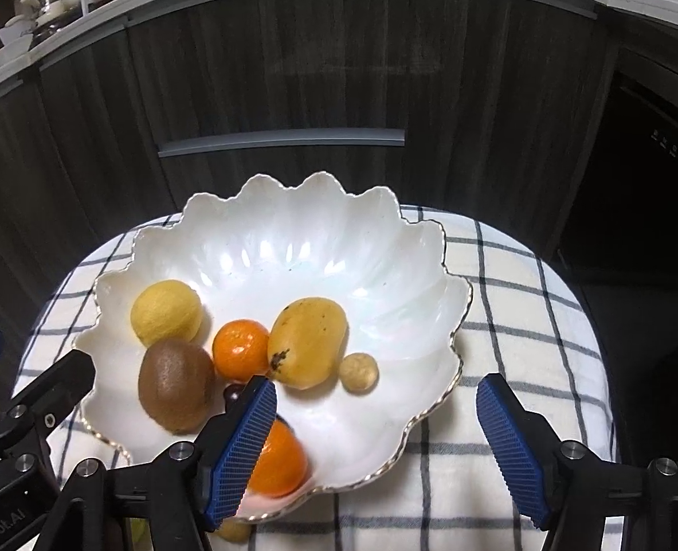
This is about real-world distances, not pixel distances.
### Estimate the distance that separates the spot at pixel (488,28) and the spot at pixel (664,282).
That's roughly 20.9 inches.

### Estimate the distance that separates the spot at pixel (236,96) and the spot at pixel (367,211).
That's roughly 20.9 inches.

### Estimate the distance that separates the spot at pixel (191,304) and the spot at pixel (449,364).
That's roughly 7.6 inches.

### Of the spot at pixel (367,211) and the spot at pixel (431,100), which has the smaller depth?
The spot at pixel (367,211) is closer to the camera.

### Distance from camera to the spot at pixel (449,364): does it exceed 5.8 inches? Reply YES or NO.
YES.

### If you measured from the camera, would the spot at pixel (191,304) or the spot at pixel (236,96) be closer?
Going with the spot at pixel (191,304).

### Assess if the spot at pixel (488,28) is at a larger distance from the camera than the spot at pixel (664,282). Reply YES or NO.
YES.

